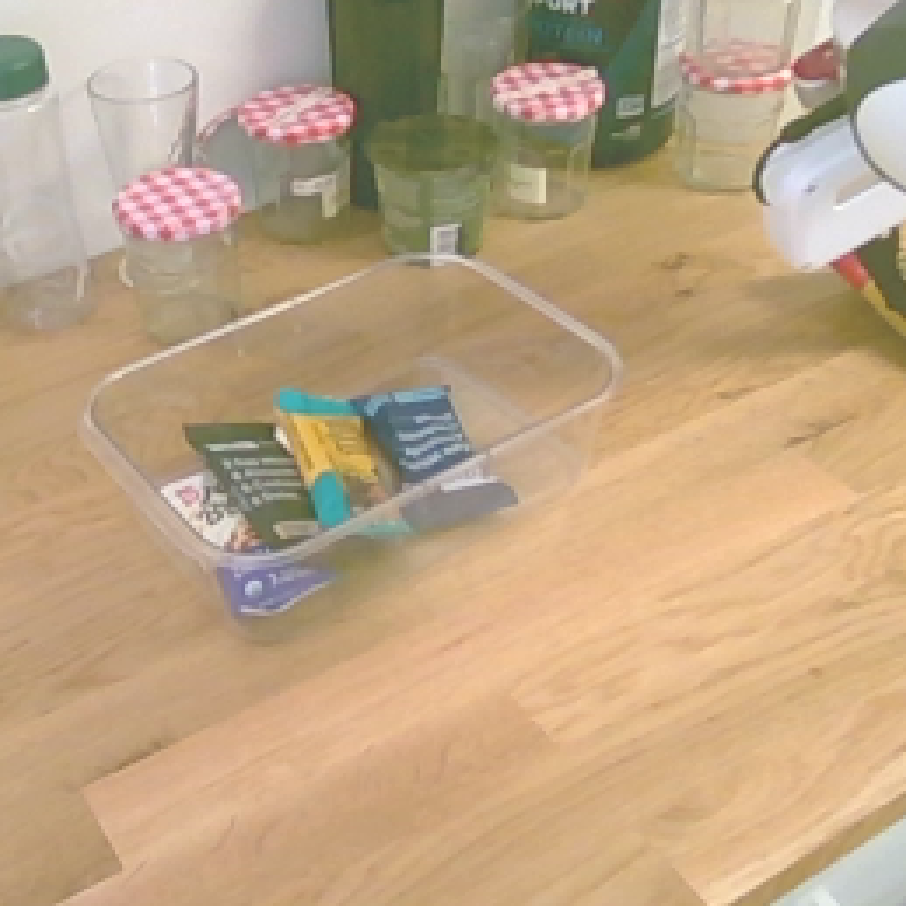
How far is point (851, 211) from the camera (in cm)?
74.8
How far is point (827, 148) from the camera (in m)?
0.722
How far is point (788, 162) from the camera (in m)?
0.728
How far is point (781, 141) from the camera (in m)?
0.717
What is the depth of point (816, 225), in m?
0.747
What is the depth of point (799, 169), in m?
0.724
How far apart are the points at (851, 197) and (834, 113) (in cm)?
5.2
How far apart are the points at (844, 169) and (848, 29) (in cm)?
7.6
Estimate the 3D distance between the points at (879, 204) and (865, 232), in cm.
1.8
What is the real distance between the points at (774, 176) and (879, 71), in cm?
17.1
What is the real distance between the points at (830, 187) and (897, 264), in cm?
10.2
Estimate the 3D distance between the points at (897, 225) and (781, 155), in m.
0.103
